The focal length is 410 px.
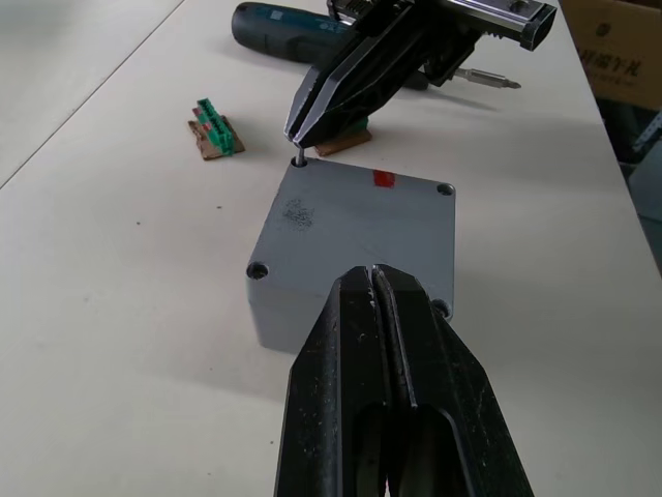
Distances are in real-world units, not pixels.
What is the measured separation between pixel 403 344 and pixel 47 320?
7.77 inches

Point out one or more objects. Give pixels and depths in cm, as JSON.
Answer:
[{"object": "small screw", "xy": [299, 157], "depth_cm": 18.4}, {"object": "dark blue electric screwdriver", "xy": [286, 21], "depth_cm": 32.5}, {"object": "lid", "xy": [362, 224], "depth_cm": 17.1}]

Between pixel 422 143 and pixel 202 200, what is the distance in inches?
6.30

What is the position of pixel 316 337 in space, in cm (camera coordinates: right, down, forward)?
(-0.3, 1.6, 7.1)

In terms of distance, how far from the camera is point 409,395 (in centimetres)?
5.9

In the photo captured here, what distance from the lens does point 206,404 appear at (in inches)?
6.89

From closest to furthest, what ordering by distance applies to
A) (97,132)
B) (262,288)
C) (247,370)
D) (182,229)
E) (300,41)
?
(262,288) → (247,370) → (182,229) → (97,132) → (300,41)

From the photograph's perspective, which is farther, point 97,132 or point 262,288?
point 97,132

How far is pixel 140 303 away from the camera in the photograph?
0.661 ft

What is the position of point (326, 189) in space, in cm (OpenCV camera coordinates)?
(-0.3, -2.5, 17.9)

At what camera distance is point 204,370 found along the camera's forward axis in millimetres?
184

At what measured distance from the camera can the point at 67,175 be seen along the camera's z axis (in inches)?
9.90

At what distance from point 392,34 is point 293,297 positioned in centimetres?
11.2

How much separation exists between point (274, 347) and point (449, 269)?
88 millimetres

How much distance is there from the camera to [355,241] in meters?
0.165

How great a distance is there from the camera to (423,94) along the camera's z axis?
33.4 cm

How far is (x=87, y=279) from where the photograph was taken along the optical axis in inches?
8.19

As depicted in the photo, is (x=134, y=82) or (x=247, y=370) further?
(x=134, y=82)
